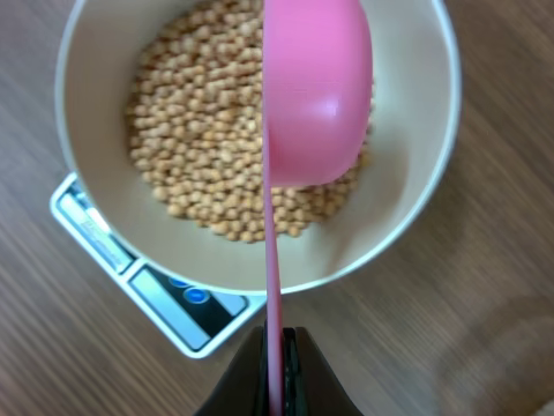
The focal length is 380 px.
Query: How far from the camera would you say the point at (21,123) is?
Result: The depth is 10.7 in.
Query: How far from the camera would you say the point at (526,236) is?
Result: The depth is 9.7 in.
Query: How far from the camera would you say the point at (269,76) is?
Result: The depth is 4.8 in.
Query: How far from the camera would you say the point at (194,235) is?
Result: The depth is 7.8 in.
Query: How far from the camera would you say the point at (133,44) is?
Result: The depth is 7.4 in.
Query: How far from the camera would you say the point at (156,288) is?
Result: The depth is 9.9 in.
